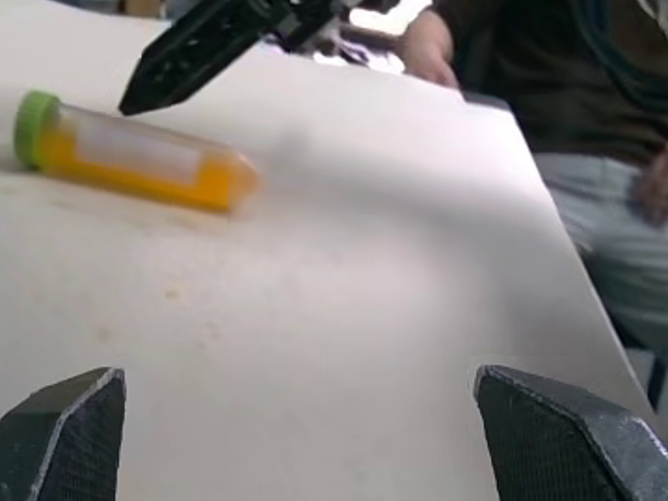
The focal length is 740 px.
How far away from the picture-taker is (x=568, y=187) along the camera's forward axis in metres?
1.12

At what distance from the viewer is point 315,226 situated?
0.35 metres

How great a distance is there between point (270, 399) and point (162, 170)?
0.470 feet

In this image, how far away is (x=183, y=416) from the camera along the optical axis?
0.700ft

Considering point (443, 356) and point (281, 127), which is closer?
point (443, 356)

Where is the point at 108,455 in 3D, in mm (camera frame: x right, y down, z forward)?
(-28, 26, 88)

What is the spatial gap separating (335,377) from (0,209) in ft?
0.53

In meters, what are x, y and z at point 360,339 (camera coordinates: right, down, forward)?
(0.009, 0.033, 0.275)

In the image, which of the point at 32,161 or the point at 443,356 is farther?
the point at 32,161

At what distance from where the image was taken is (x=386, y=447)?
0.734 ft

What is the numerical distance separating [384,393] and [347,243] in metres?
0.11

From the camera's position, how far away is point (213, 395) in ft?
0.74

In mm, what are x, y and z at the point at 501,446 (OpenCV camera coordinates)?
(21, 25, 96)

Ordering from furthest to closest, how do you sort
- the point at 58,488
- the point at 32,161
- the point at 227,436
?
the point at 32,161, the point at 227,436, the point at 58,488

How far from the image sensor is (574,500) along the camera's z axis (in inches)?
3.00

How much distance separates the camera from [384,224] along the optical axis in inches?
14.70

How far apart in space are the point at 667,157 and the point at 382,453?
0.97 meters

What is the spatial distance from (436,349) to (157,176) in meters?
0.15

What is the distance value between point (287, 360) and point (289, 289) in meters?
0.05

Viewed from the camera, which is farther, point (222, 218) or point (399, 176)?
point (399, 176)

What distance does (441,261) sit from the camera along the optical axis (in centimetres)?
35.2

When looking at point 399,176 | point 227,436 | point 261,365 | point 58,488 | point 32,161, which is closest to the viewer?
point 58,488

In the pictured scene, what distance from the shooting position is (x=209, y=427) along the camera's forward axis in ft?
0.70
